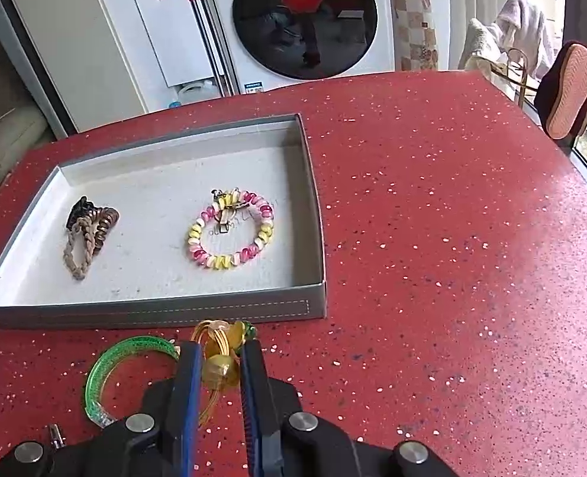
What's the distance to the small silver clip seen at (56, 435) from the camera position? Report lengths in cm.

Approx. 17.1 centimeters.

distance from camera to the red speckled table seen at (494, 302)? Report lengths in cm.

Approx. 22.4 centimeters.

I wonder if the surface at (251, 83) is further away from the camera than the surface at (36, 300). (yes/no)

Yes.

Tell me: the surface at (302, 207) or the surface at (156, 143), which is nearer the camera?

The surface at (302, 207).

what is distance of the surface at (187, 80) to the camera
Report lengths in cm.

Approx. 126.0 centimeters.

i need the depth for the surface at (361, 184)
Report lengths in cm.

Approx. 32.0 centimeters.

From this vantage point, how far off is the surface at (227, 124)? Report lengths in cm.

Approx. 35.4 centimeters.

